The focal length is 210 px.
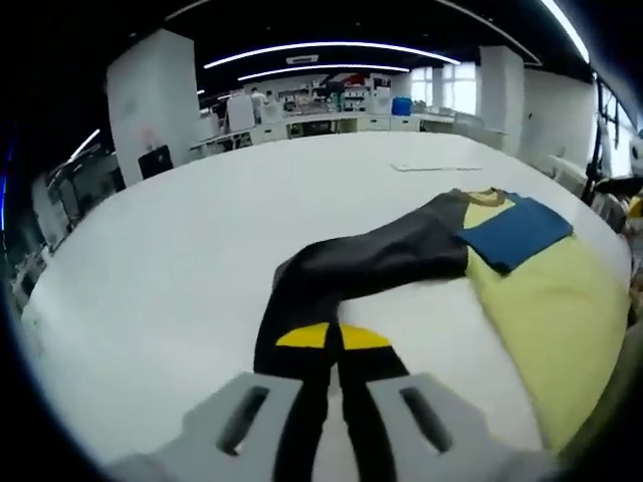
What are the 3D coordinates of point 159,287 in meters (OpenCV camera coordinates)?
(-0.238, 0.067, 0.217)

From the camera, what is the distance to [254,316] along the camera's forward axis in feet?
0.608

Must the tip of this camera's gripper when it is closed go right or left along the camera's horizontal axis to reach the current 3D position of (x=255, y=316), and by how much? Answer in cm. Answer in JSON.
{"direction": "left", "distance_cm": 7.0}

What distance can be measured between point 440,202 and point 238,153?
0.884 m

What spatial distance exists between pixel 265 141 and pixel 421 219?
221.9 cm

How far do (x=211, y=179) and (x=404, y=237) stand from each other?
2.018 ft

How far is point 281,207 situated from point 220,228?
0.374 ft

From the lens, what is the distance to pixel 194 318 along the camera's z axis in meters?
0.181

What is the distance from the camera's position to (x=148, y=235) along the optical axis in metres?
0.342

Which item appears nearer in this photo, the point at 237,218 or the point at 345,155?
the point at 237,218

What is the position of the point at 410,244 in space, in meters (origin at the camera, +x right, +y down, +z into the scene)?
(0.092, 0.006, 0.234)

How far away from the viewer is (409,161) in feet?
1.756

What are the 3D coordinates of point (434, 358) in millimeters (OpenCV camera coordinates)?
(83, 96, 135)

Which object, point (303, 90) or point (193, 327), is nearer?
point (193, 327)

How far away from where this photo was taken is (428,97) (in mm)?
4626

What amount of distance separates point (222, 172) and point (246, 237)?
47.7 cm

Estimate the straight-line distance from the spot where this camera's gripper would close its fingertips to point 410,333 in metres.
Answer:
0.083

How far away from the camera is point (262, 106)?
75.16 inches

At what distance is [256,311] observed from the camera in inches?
7.49

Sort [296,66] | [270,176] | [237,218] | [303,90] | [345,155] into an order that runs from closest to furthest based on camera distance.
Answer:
[237,218] → [270,176] → [345,155] → [296,66] → [303,90]

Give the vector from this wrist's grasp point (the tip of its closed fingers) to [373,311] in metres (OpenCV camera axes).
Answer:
(0.041, 0.016, 0.058)

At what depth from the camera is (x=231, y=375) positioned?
13.5 cm

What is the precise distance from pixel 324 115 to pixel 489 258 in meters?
2.638

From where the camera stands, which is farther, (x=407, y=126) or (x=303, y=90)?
(x=303, y=90)

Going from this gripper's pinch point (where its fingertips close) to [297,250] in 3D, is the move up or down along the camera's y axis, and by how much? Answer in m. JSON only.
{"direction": "up", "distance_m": 0.036}

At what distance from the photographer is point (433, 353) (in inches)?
5.49

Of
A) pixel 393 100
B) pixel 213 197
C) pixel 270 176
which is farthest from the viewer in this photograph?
pixel 393 100
